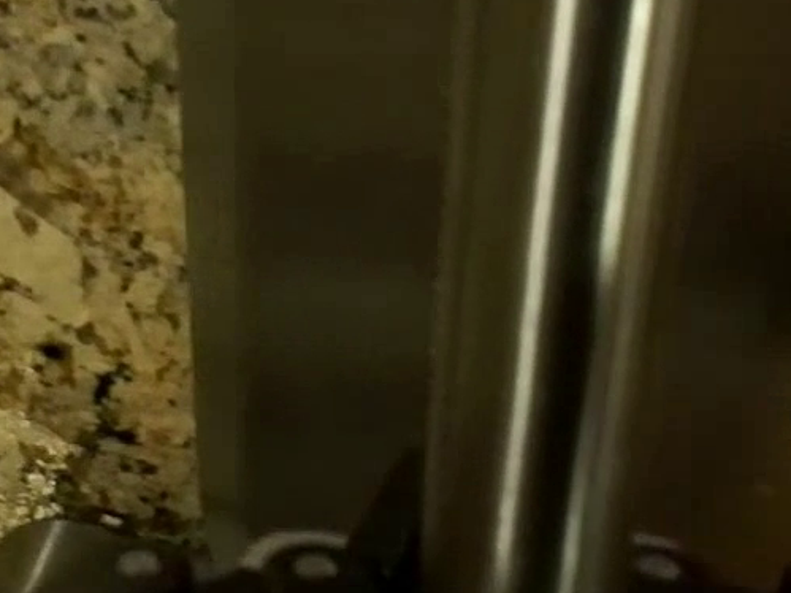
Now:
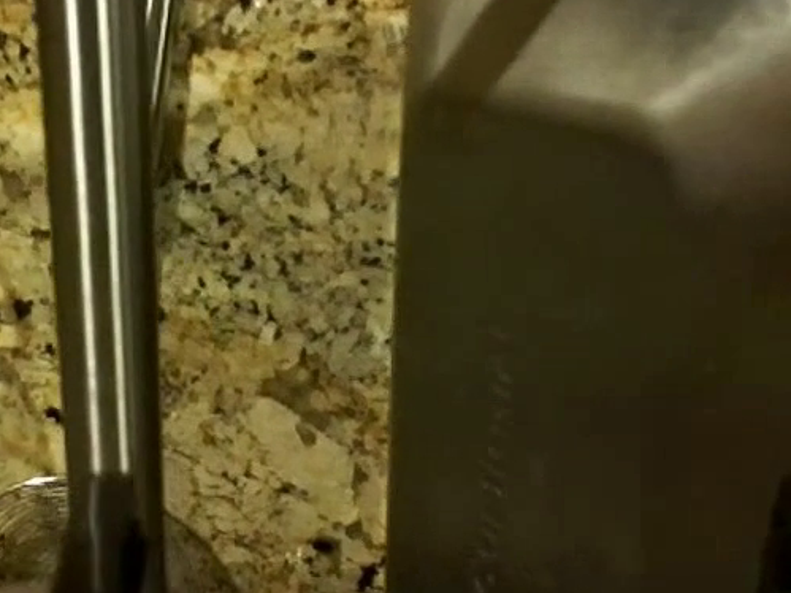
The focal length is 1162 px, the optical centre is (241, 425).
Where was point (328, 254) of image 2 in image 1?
[39, 2]
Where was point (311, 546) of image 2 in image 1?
[40, 351]
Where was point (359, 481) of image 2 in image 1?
[88, 276]
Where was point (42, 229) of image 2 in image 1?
out of view
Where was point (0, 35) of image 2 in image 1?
out of view
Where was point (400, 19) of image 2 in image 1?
out of view
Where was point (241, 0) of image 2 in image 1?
out of view
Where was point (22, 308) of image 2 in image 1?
out of view
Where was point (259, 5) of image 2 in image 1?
out of view
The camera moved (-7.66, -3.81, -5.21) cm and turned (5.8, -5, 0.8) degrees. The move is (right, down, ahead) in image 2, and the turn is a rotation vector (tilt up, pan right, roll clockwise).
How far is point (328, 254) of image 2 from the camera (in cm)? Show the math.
Match in image 1: (39, 2)
Lens distortion: small
Corrected for the turn = (39, 2) rotated by (-5.8, 5, -0.8) degrees = (142, 137)
Parallax in x = 142 - 328 = -186 px
Pixels from centre = 142 - 241 = -99 px
Depth = (focal length · move right - pixels from centre · move ahead) / parallax = (1162 · (-7.66) - (-99) · (-5.21)) / (-186) = (-8900.92 - 515.79) / (-186) = -9416.71 / (-186) = 50.6 cm
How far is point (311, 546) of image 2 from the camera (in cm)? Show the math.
Match in image 1: (40, 351)
Lens distortion: small
Corrected for the turn = (40, 351) rotated by (-5.8, 5, -0.8) degrees = (143, 471)
Parallax in x = 143 - 311 = -168 px
Pixels from centre = 143 - 241 = -98 px
Depth = (focal length · move right - pixels from centre · move ahead) / parallax = (1162 · (-7.66) - (-98) · (-5.21)) / (-168) = (-8900.92 - 510.58) / (-168) = -9411.5 / (-168) = 56.0 cm
